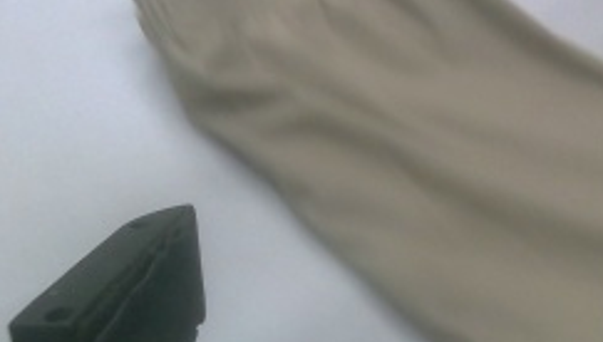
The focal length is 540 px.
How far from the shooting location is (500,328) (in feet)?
0.521

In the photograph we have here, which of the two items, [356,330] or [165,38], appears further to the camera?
[165,38]

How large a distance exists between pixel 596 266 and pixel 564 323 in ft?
0.090

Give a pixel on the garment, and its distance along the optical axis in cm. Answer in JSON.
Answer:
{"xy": [435, 147], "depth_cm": 20.7}

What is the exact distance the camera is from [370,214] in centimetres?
18.6

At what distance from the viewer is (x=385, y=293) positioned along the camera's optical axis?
16.6 centimetres

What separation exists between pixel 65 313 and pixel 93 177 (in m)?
0.134

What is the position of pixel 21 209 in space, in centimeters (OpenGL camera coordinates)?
(-9.0, -1.3, -18.6)

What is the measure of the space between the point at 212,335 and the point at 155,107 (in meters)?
0.098

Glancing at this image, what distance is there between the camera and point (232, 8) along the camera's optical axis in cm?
25.9

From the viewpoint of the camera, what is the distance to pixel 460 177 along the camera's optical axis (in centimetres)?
19.7

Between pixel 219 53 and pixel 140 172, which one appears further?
pixel 219 53

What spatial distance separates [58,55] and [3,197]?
74mm

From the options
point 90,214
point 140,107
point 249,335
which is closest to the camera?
point 249,335

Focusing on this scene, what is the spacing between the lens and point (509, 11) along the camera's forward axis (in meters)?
0.264

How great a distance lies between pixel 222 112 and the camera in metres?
0.216

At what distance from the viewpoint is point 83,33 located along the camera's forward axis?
0.247 m

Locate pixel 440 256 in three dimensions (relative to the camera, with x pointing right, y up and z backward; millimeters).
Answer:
(47, -29, -176)
